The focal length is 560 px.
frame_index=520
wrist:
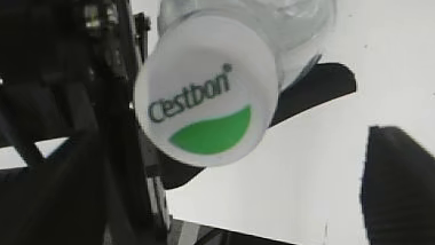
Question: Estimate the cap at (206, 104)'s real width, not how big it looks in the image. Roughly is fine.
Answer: About 3 cm.

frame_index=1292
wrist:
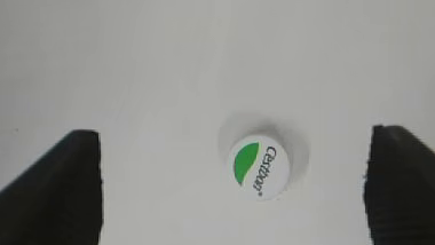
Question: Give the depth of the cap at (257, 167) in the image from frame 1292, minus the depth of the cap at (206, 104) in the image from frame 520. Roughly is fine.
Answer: 14 cm.

